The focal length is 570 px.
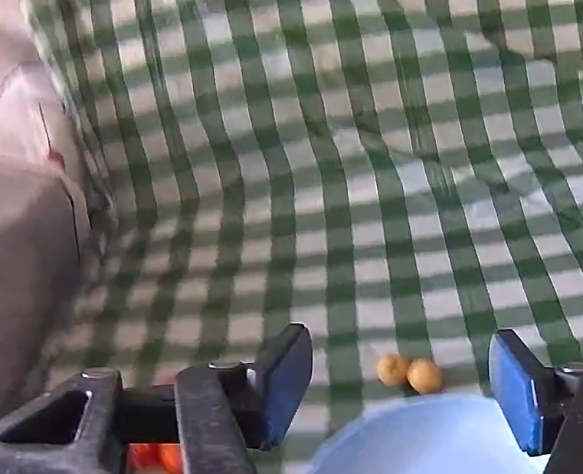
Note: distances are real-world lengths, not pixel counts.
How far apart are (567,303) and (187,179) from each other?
1.527ft

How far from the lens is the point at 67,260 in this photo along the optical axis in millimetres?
618

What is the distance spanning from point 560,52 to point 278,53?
13.37 inches

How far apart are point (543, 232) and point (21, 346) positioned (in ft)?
1.77

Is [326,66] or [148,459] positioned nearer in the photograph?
[148,459]

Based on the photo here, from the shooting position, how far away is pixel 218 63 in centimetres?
66.5

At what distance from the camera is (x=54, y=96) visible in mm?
683

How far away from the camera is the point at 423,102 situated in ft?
2.10

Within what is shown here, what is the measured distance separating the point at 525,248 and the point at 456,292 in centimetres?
9.2

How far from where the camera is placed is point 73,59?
674mm

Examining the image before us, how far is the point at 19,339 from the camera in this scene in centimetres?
51.2

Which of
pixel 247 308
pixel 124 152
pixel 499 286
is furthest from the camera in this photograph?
pixel 124 152

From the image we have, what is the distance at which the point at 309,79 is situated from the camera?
654 millimetres

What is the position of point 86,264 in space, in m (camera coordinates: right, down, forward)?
(-0.244, 0.034, 0.652)

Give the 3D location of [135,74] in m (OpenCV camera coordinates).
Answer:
(-0.201, -0.198, 0.682)

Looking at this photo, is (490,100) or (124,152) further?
(124,152)

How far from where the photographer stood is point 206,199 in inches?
27.84

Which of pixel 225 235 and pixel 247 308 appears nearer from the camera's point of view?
pixel 247 308

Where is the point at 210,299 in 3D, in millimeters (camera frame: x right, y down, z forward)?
(-84, 64, 581)

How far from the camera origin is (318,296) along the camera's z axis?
557mm

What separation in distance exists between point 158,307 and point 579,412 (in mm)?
543

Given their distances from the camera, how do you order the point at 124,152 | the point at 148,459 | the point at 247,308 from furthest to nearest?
the point at 124,152 → the point at 247,308 → the point at 148,459

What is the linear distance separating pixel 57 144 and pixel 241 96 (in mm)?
230
